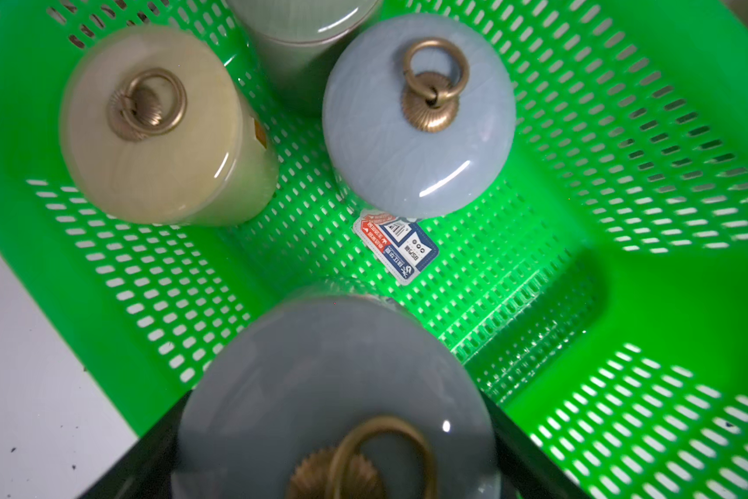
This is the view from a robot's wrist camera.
Compare the depth of the cream canister at pixel <151, 127> and the sticker. Which is farther?
A) the cream canister
B) the sticker
B)
Checking: how far is the green canister at pixel <302, 18> from my camera right now?
A) 12 centimeters
B) 24 centimeters
C) 48 centimeters
D) 6 centimeters
A)
Check whether the width of the pale blue canister at pixel <417, 114> is under 5.1 centimeters.
A) No
B) Yes
A)
Checking: how far is the green canister at pixel <302, 18> from the cream canister at pixel <151, 127>?
A) 7 centimeters
B) 13 centimeters
C) 4 centimeters
A)
